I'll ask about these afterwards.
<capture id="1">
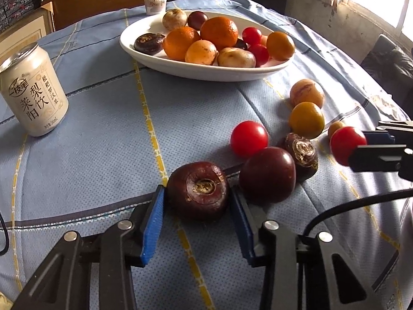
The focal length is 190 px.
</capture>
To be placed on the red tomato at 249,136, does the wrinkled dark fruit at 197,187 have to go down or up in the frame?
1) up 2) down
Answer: 1
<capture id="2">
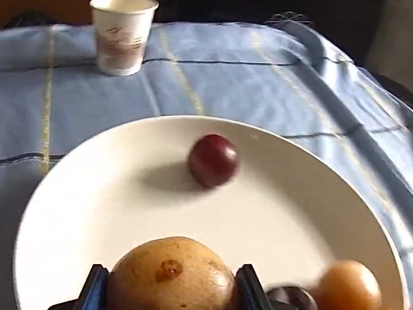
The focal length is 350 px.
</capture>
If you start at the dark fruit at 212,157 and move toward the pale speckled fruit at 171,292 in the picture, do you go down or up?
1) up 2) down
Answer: 2
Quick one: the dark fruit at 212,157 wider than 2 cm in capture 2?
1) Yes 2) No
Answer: 1
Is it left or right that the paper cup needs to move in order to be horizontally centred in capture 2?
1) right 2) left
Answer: 1
